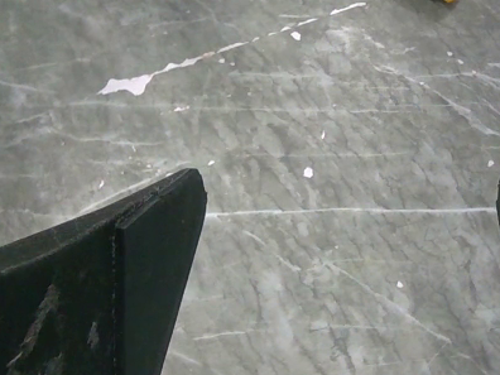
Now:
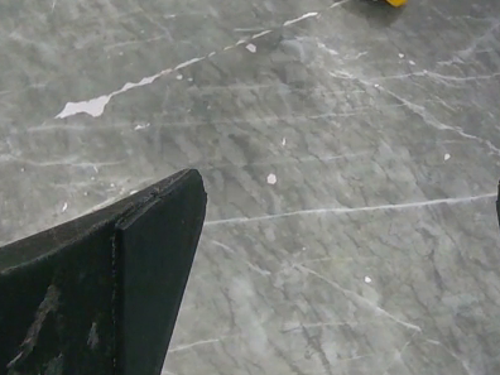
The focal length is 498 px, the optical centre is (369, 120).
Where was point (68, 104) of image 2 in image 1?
[111, 80]
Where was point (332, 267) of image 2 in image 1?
[364, 268]
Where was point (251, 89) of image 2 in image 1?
[293, 78]
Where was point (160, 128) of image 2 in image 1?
[200, 111]
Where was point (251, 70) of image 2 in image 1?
[295, 58]
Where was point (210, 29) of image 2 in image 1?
[255, 13]
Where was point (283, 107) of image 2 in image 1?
[324, 99]
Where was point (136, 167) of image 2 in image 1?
[174, 149]
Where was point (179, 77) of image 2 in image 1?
[222, 61]
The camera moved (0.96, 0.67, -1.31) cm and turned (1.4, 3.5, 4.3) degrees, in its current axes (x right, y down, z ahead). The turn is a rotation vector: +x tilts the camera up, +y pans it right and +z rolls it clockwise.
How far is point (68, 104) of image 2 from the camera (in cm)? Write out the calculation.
Match in image 1: (111, 80)
Lens distortion: small
Corrected for the turn = (111, 80) rotated by (-1.4, -3.5, -4.3) degrees = (70, 112)
Parallax in y = 112 - 104 = 8 px, too small to triangulate
Depth ≈ 36.9 cm
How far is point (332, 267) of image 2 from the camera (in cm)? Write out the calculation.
Match in image 1: (364, 268)
Lens distortion: small
Corrected for the turn = (364, 268) rotated by (-1.4, -3.5, -4.3) degrees = (345, 283)
Parallax in y = 283 - 267 = 16 px
Pixels from centre = 283 - 120 = 163 px
Depth = (focal length · move down - pixels from centre · move ahead) / parallax = (498 · 0.67 - 163 · (-1.31)) / 16 = (333.66 - (-213.53)) / 16 = 547.19 / 16 = 34.2 cm
